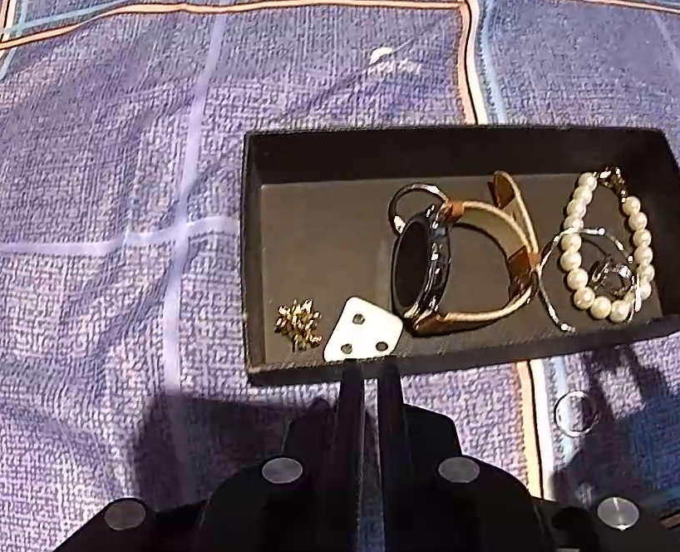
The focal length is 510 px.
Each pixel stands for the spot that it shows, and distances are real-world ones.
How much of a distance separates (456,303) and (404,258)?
32 mm

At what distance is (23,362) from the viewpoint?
19.5 cm

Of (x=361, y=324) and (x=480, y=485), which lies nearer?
(x=480, y=485)

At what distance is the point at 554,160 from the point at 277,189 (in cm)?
13.5

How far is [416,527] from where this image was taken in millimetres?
73

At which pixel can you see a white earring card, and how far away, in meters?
[364, 329], 0.207 meters

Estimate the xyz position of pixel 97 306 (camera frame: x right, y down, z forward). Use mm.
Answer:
(-106, 15, 205)

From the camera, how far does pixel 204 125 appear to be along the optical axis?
23.7 centimetres

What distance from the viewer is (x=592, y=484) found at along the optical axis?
19.0 cm

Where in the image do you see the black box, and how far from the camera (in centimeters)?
[472,145], 21.3 centimeters

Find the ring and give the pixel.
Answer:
[574,411]

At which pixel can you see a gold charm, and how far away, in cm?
[298,323], 20.5 cm

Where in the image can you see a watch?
(425, 267)

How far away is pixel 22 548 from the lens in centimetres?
16.5

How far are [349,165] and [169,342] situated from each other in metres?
0.109

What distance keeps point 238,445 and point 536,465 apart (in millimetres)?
122

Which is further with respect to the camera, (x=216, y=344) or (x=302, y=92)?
(x=302, y=92)

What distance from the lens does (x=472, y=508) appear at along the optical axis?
0.234ft

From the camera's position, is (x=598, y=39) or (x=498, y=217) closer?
(x=498, y=217)

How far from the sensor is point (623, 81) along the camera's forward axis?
0.263 meters

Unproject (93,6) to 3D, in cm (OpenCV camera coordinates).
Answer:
(-16.3, -17.0, 26.9)

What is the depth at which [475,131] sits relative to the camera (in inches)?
8.03

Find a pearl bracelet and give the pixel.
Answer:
[610, 243]
